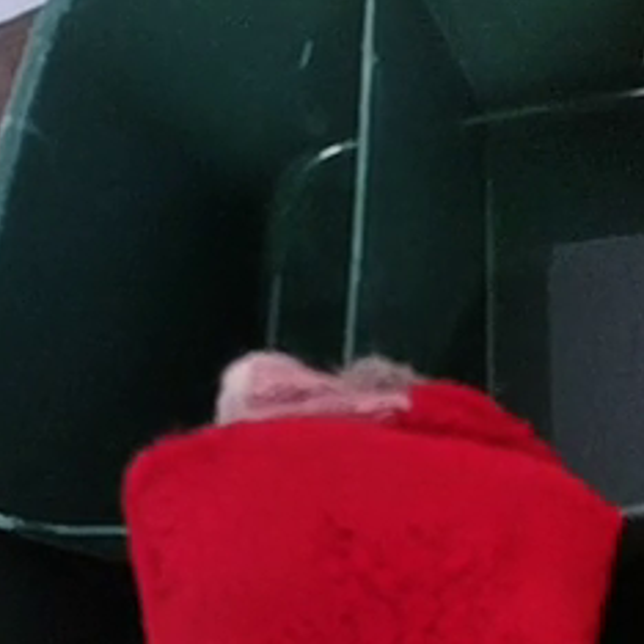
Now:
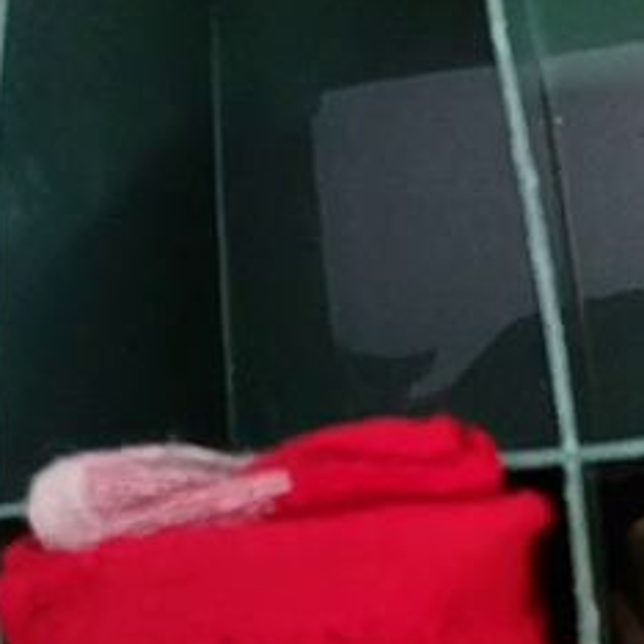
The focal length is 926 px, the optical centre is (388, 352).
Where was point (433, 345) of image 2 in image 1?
out of view
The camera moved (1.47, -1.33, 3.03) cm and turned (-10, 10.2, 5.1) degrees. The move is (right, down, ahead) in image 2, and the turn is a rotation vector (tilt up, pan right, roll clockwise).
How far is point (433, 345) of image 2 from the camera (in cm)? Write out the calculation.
Same point in image 1: out of view, so can't triangulate
Estimated depth ~ 15.1 cm
